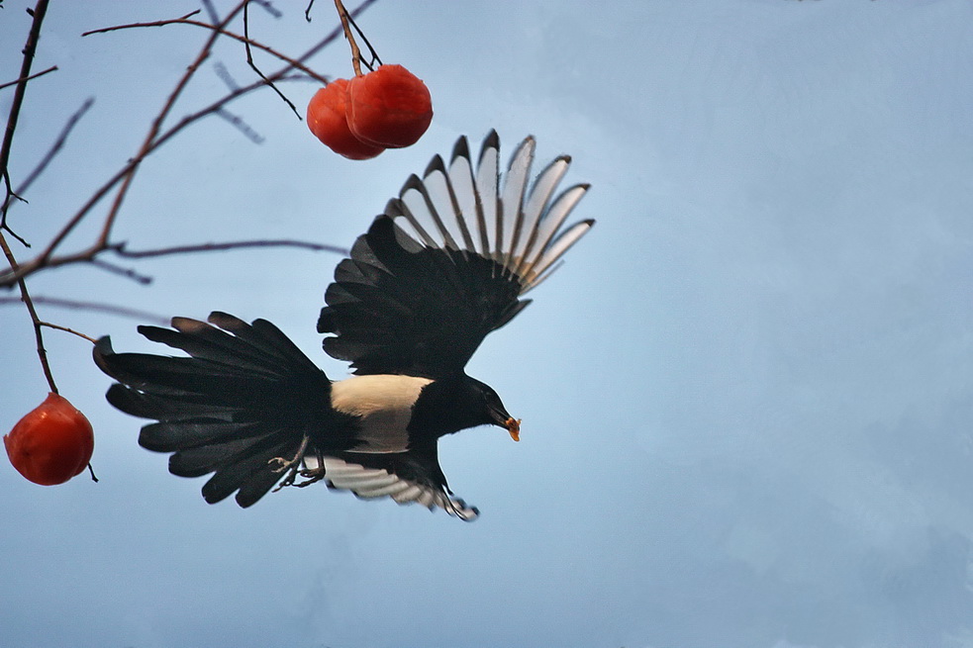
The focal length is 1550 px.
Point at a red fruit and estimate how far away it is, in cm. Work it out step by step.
Location: (50, 442)
Endpoints: (19, 472), (82, 414)
Size in the image = sqrt((82 - 19)**2 + (472 - 414)**2) = 86 px
Actual size ~ 6.4 cm
Distance from the camera = focal length * actual size / size in the image = 1550 * 6.4 / 86 = 115.3 cm
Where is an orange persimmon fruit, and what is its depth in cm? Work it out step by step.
Location: (389, 107)
Endpoints: (348, 97), (432, 117)
Size in the image = sqrt((432 - 348)**2 + (117 - 97)**2) = 86 px
Actual size ~ 6.2 cm
Distance from the camera = focal length * actual size / size in the image = 1550 * 6.2 / 86 = 111.7 cm
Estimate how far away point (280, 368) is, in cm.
150.9
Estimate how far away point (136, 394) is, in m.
1.42
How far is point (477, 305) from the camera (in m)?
1.57
